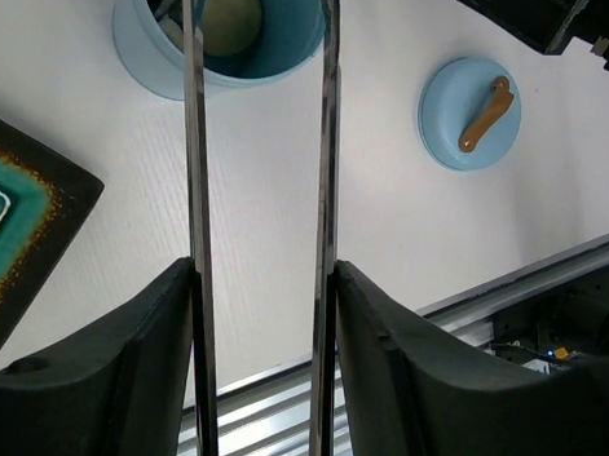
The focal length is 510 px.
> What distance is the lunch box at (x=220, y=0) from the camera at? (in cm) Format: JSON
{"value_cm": 33.0}
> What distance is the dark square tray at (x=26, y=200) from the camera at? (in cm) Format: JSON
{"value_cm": 34.1}
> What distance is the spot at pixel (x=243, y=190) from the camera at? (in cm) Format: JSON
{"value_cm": 42.1}
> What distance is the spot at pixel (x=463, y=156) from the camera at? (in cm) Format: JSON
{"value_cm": 48.4}
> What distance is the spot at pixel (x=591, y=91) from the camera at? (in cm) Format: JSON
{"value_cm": 56.7}
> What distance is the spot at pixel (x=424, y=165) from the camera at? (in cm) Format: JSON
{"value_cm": 49.1}
